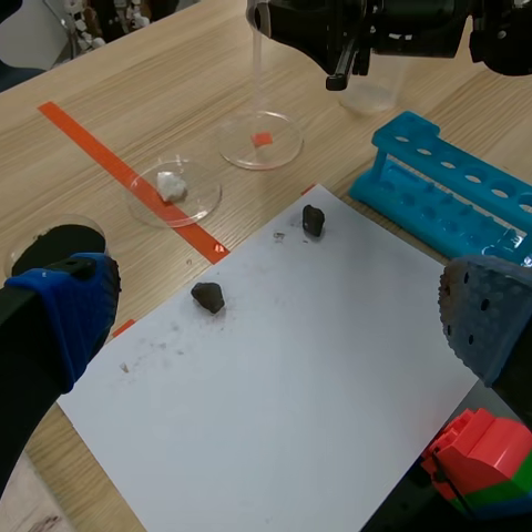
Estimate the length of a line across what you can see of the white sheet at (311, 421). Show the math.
True size ≈ 21.1 cm
Edge pixels: (202, 276), (376, 507)
Size in the image = sqrt((376 - 202)^2 + (507 - 276)^2) = 289 px
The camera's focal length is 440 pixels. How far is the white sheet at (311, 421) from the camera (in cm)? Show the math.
Distance from the camera = focal length * true size / size in the image = 440 * 21.1 / 289 = 32.1 cm
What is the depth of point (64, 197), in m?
0.43
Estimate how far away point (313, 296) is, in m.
0.36
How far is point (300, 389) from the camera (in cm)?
31.4
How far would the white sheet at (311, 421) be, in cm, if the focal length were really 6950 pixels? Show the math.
Distance from the camera = focal length * true size / size in the image = 6950 * 21.1 / 289 = 507.4 cm
